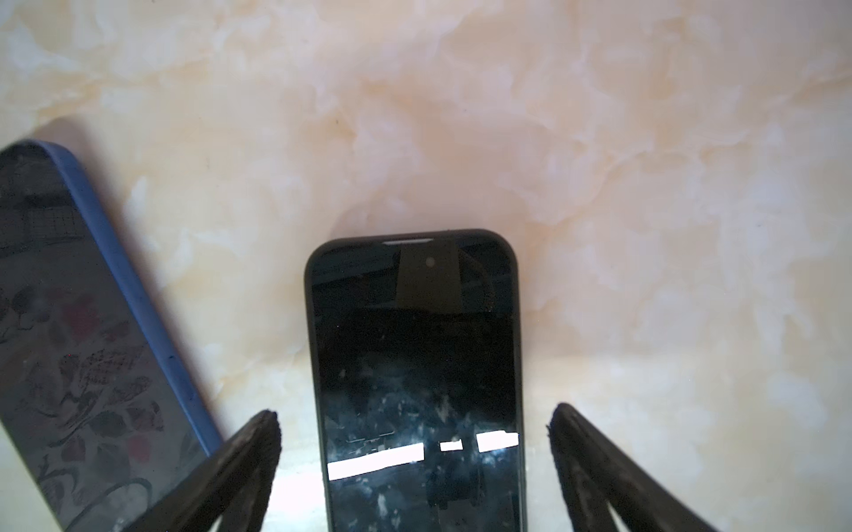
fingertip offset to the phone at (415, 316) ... 2 millimetres right, 21 millimetres up, 24 millimetres forward
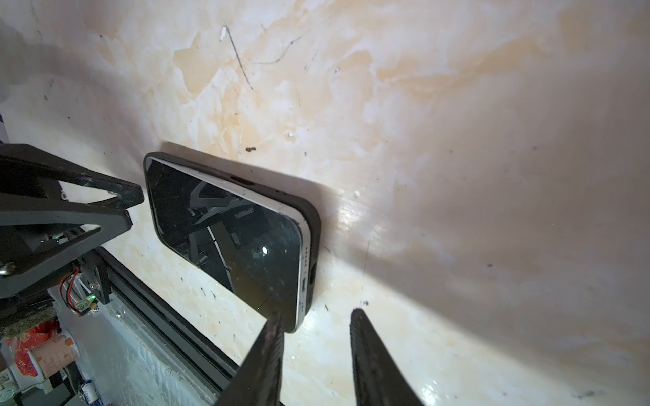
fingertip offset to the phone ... 37 millimetres left, 13 millimetres up, 43 millimetres forward
